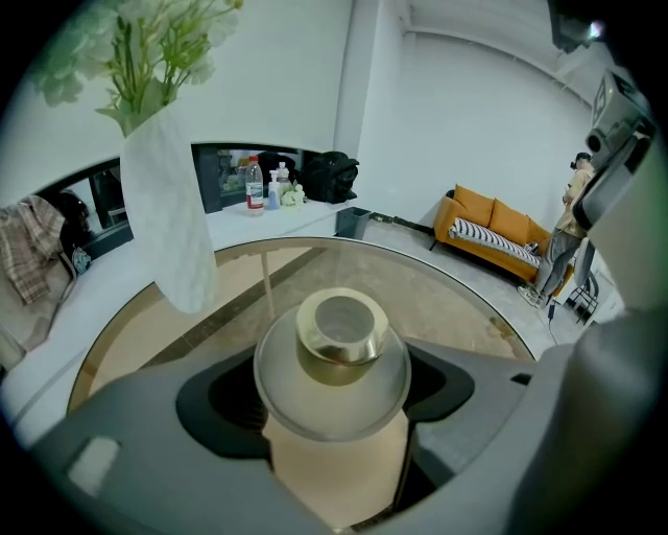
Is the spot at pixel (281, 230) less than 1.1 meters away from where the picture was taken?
yes
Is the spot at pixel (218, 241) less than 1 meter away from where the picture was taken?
yes
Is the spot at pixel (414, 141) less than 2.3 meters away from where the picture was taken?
yes
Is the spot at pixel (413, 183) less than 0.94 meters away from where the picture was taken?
no
